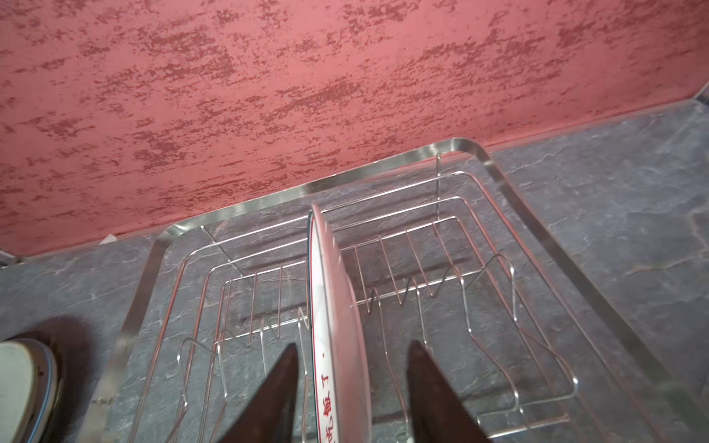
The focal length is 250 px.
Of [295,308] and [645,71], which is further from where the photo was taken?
[645,71]

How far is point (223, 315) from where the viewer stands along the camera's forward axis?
0.299 meters

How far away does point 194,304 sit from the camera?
1.041 ft

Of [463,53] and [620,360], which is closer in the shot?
[620,360]

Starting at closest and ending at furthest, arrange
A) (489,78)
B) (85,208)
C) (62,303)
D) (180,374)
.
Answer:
(180,374) < (489,78) < (62,303) < (85,208)

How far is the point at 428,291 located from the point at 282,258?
0.185 meters

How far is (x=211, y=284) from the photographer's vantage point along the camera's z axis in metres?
0.329

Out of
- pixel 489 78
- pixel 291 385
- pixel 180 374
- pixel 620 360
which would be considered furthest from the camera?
pixel 489 78

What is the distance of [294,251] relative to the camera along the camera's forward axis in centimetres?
33.0

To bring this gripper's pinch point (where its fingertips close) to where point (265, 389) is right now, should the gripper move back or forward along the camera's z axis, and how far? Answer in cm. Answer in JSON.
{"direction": "back", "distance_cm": 2.3}

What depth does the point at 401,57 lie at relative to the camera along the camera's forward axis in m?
0.276

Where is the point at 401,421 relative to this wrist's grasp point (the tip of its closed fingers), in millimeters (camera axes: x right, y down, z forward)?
(44, 110, 112)

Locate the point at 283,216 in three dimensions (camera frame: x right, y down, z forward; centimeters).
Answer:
(-9.9, 0.1, 37.0)

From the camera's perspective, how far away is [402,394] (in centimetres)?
21.7

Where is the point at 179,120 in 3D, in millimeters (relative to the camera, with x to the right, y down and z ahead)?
(-210, -109, 306)

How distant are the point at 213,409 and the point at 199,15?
1.156ft

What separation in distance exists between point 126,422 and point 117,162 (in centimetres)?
29.7

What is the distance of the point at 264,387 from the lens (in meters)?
0.072

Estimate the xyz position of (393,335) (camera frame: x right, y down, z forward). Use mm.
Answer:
(43, 111, 245)

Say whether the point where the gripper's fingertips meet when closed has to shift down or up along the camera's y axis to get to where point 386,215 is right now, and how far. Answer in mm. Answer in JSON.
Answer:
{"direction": "up", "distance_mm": 50}

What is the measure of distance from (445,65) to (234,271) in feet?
1.162

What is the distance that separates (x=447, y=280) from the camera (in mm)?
265

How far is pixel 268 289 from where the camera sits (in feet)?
1.003

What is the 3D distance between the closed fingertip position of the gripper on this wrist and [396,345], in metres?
0.167

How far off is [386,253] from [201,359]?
234 mm

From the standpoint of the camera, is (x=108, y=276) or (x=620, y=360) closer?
(x=620, y=360)

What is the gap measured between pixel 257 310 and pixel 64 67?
30.9 cm
